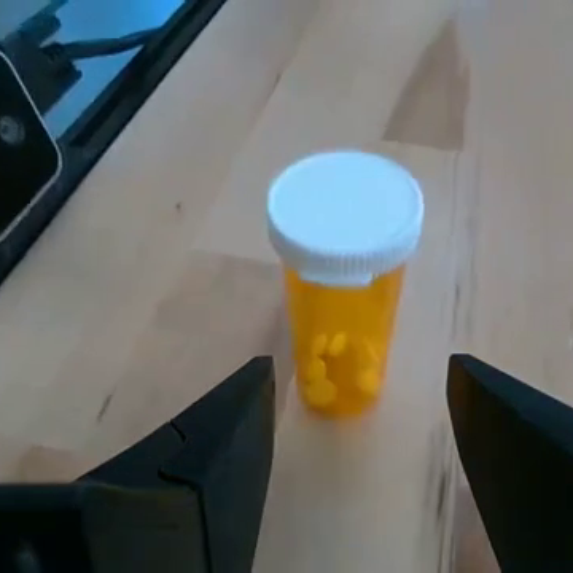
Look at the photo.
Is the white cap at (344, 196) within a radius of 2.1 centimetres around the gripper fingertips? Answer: No
